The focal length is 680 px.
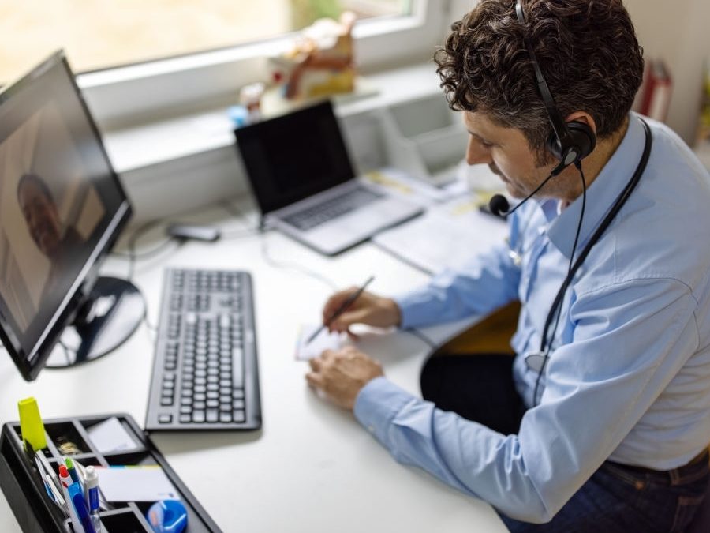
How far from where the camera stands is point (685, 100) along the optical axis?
2.01m

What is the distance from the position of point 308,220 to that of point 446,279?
391 millimetres

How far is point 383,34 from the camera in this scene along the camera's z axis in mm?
2042

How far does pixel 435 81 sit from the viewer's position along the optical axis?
2.03 m

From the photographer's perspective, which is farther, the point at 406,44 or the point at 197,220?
the point at 406,44

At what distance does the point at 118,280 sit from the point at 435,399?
69cm

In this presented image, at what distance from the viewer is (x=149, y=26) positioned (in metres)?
1.89

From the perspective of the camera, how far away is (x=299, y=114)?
1628 mm

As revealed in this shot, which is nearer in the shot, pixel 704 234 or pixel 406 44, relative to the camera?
pixel 704 234

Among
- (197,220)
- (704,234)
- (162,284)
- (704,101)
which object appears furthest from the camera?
(704,101)

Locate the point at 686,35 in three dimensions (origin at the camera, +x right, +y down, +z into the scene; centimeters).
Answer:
(95, -66, 195)

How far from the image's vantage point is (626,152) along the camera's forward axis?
983 mm

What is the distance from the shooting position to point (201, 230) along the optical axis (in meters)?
1.55

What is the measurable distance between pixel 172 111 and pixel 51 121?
0.63 metres

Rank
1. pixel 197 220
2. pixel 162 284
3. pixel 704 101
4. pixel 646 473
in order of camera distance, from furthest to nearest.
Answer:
pixel 704 101 > pixel 197 220 > pixel 162 284 > pixel 646 473

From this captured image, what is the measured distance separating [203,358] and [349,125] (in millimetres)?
908

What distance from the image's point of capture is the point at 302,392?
113 cm

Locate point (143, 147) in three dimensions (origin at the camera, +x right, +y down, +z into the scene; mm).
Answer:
(-501, -283, 1601)

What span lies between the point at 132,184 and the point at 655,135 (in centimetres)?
109

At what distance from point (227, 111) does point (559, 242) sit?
3.45 ft

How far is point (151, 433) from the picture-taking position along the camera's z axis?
1.03 metres

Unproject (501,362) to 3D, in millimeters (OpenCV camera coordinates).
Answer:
(320, 210, 1484)

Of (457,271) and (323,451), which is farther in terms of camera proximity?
(457,271)
